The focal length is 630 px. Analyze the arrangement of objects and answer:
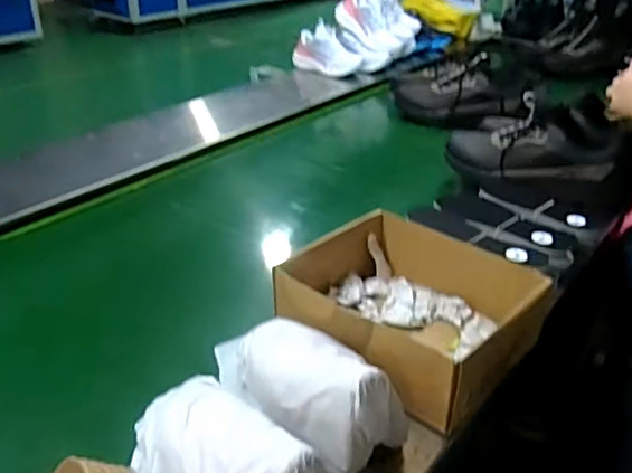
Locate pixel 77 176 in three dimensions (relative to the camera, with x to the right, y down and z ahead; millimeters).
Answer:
(-476, -121, 1272)

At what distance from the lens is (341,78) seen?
1.747 m

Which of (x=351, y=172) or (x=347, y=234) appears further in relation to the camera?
(x=351, y=172)

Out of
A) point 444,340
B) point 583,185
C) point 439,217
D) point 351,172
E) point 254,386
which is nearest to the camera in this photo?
point 254,386

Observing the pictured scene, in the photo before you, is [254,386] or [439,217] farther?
[439,217]

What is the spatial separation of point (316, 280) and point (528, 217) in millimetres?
380

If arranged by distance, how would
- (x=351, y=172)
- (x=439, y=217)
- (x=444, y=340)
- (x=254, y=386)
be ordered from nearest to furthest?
(x=254, y=386), (x=444, y=340), (x=439, y=217), (x=351, y=172)

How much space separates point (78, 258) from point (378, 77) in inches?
42.13

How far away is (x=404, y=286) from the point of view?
85.1 centimetres

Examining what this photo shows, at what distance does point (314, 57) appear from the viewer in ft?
5.837

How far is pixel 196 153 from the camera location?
1.351 metres

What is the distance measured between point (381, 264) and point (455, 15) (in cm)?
151.3

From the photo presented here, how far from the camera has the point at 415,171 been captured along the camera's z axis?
1.365 meters

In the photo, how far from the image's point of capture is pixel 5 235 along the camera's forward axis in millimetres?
1022

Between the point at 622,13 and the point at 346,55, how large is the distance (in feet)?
3.310

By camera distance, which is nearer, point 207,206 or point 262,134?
point 207,206

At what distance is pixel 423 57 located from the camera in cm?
203.5

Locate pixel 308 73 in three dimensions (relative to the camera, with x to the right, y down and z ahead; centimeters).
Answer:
(-2.2, -46.6, 179.2)

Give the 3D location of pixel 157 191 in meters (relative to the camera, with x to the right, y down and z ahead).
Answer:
(-0.295, -0.083, 1.177)

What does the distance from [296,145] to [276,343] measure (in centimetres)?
85.6

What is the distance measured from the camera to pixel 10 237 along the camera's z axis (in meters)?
1.023

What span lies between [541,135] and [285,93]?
752mm

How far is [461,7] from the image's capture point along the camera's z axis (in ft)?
6.951
